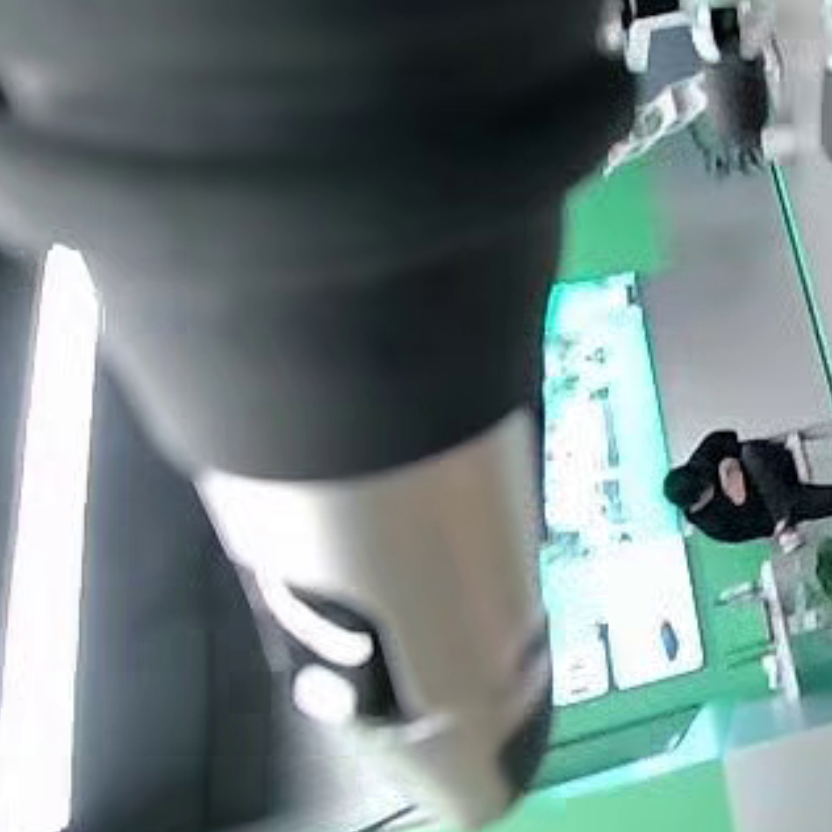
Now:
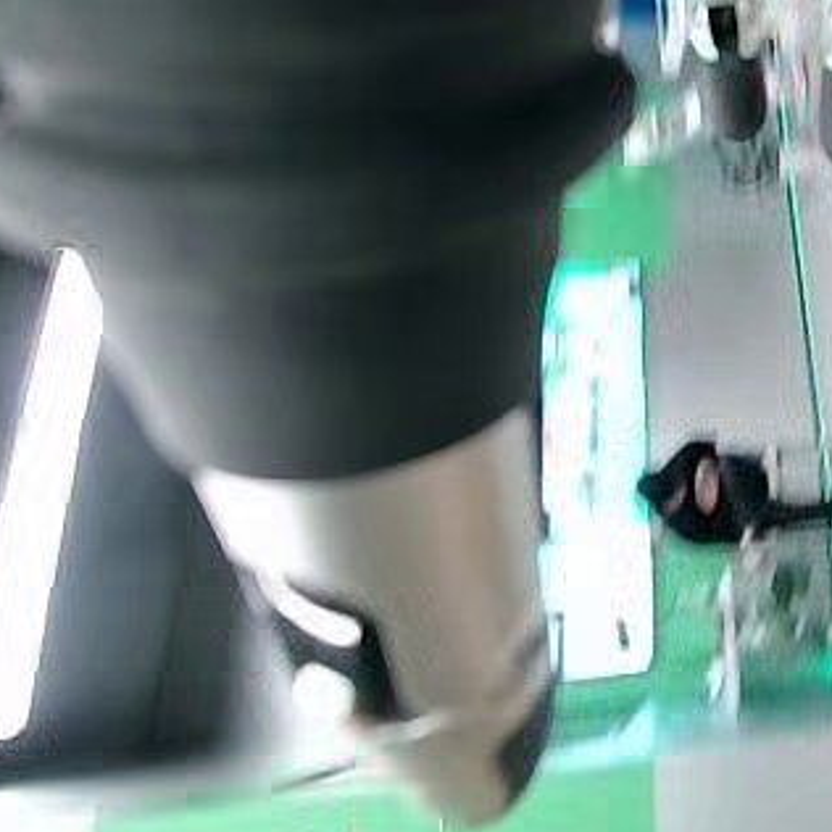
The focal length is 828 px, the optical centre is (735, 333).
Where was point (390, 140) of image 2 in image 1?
on the gripper
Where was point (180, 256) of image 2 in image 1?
on the gripper
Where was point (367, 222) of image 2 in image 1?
on the gripper
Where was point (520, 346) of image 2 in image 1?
on the gripper
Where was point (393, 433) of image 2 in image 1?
on the gripper
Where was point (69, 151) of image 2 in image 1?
on the gripper
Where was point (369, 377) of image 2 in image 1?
on the gripper
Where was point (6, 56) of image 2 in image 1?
on the gripper
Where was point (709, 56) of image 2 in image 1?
on the gripper
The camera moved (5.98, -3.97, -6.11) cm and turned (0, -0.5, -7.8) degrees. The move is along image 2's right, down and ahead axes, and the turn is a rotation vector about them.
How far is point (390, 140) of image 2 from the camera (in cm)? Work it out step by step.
Match in image 1: it moves with the camera, so can't triangulate
Depth: about 6.8 cm
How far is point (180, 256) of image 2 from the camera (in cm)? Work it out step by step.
Match in image 1: it moves with the camera, so can't triangulate
Depth: about 7.0 cm
